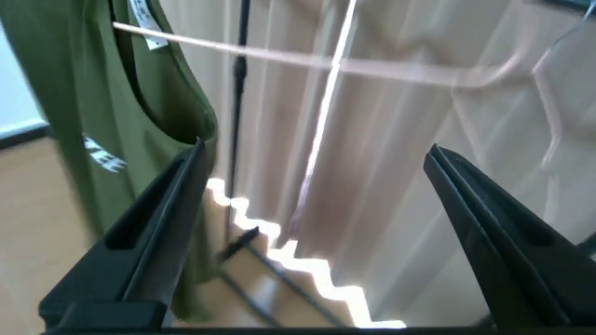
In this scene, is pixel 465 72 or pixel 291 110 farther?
pixel 291 110

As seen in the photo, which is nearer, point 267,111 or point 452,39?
point 452,39

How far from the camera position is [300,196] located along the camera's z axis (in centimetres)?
107.5

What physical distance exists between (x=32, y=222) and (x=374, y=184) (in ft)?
4.575

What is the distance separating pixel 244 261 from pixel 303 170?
0.495 metres

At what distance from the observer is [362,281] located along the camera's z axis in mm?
1122

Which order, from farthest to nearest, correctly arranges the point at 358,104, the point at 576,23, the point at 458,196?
the point at 358,104 > the point at 576,23 > the point at 458,196

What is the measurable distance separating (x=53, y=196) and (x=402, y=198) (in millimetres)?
1471

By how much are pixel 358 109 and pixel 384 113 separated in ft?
0.210

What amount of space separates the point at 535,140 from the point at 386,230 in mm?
463

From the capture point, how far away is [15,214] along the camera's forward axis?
4.183 ft

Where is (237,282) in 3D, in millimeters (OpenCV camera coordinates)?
(-229, 435, 1162)

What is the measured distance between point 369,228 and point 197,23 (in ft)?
2.688

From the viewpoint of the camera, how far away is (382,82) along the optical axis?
2.285 ft

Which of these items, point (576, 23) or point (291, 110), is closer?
point (576, 23)

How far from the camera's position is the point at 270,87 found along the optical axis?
88.8 centimetres

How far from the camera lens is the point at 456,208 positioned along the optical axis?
14.6 centimetres

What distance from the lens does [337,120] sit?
32.30 inches

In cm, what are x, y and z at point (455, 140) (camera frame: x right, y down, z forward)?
(35.2, -6.5, 66.9)

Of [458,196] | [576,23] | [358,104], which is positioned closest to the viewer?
[458,196]

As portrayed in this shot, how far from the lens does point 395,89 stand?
692 mm

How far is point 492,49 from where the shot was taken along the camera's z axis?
0.539m

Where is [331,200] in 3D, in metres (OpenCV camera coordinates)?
(0.112, 0.103, 0.994)
